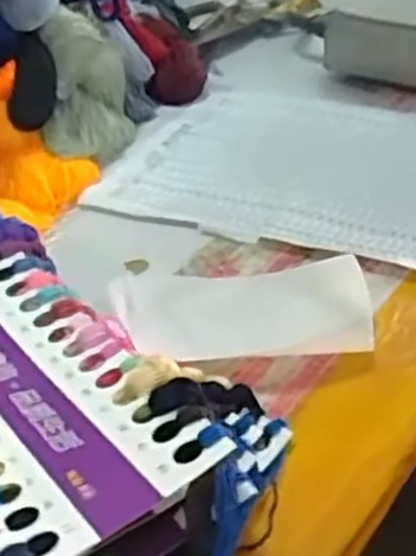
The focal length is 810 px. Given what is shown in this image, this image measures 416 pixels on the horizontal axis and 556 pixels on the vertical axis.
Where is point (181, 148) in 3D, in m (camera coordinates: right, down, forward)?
(-0.020, -0.104, 0.656)

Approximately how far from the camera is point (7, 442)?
0.30 meters

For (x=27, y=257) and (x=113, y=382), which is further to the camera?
(x=27, y=257)

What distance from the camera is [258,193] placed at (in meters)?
0.59

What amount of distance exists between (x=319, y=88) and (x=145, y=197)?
224mm

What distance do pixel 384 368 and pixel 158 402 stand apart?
0.18 metres

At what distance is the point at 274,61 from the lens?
0.79 metres

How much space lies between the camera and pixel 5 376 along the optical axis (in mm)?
332

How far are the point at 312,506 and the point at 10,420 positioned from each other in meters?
0.15

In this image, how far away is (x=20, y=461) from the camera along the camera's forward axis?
0.29 m

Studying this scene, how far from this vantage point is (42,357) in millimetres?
342

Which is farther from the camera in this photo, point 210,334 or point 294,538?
point 210,334

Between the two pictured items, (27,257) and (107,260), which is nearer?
(27,257)

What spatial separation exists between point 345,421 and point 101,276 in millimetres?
199

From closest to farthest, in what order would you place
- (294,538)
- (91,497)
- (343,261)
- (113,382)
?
1. (91,497)
2. (113,382)
3. (294,538)
4. (343,261)

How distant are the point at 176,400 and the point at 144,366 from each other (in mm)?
24

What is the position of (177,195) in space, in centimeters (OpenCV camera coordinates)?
(-2.2, -6.1, 59.9)

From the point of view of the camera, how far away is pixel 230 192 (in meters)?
0.59

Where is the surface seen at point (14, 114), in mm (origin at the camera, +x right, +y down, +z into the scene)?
(-145, -123, 625)

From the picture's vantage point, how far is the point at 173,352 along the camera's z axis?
17.16 inches

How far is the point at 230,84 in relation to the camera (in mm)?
745

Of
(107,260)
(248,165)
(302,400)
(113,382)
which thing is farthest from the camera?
(248,165)

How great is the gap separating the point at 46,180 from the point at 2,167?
1.25 inches
